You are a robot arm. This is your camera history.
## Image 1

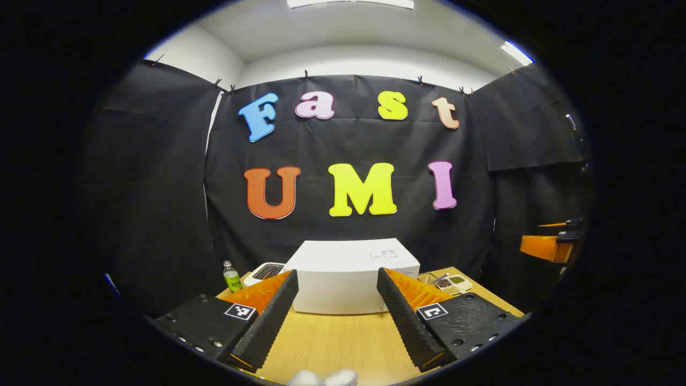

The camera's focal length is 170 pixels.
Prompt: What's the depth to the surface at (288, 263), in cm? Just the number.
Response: 44.0

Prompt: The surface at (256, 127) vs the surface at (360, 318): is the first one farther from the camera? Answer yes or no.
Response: Yes.

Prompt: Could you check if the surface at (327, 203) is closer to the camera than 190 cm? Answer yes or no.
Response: Yes.

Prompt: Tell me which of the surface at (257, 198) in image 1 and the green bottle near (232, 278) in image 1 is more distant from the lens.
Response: surface at (257, 198) in image 1

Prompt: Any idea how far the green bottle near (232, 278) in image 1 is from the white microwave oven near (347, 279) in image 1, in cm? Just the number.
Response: 41.1

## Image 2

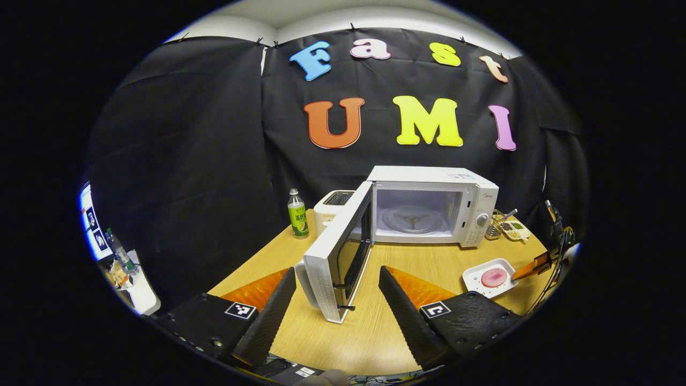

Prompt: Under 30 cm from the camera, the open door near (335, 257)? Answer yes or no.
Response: Yes.

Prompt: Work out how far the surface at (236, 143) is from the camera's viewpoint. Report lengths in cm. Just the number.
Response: 67.8

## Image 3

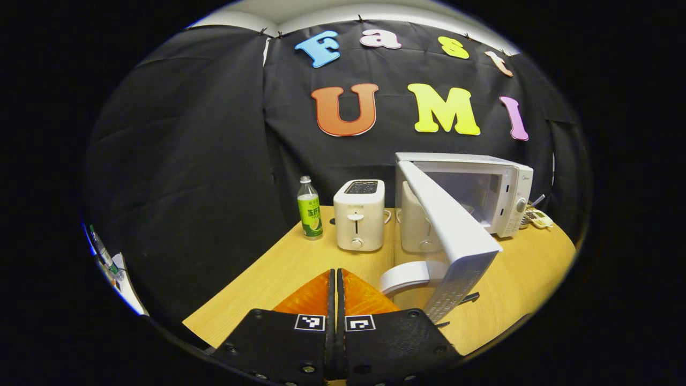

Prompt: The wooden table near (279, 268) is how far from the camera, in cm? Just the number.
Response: 35.2

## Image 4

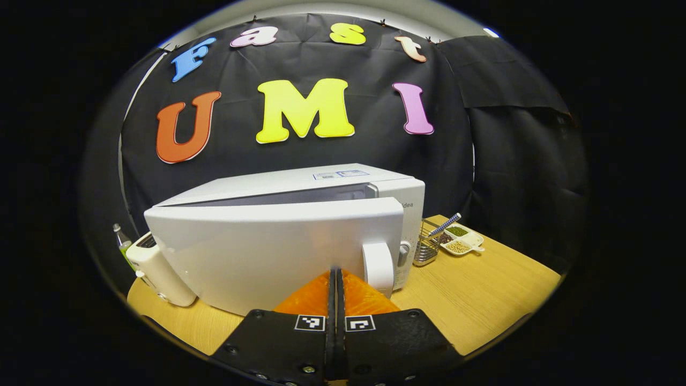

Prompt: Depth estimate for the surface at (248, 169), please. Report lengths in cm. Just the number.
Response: 50.6

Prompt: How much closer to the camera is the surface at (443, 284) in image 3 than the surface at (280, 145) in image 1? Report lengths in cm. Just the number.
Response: 74.1

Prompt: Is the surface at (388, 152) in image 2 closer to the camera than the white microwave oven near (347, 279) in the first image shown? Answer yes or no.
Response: No.

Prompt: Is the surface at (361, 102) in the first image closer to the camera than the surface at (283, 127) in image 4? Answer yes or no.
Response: No.

